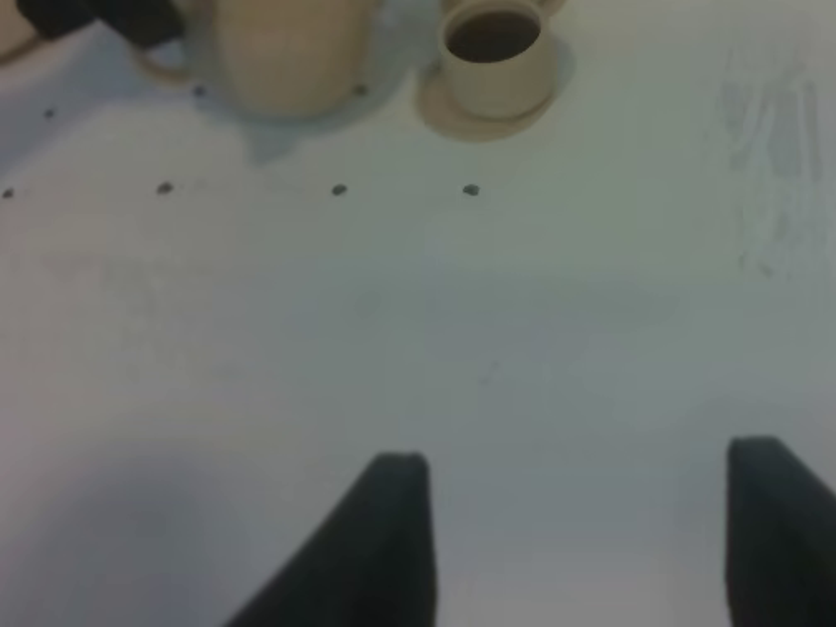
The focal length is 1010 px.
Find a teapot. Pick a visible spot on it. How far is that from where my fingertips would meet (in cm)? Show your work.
Where the fingertips would meet: pixel (555, 482), depth ~ 12.0 cm
Teapot: pixel (277, 25), depth ~ 46.0 cm
Ahead = object depth - fingertip depth = 46.0 - 12.0 = 34.0 cm
Right of the fingertips ~ -11.9 cm
Down from the fingertips ~ -12.3 cm
Distance = sqrt(ahead**2 + right**2 + down**2) = sqrt(34.0**2 + (-11.9)**2 + (-12.3)**2) = 38.1 cm
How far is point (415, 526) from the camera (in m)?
0.105
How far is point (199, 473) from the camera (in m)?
0.388
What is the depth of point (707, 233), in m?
0.434
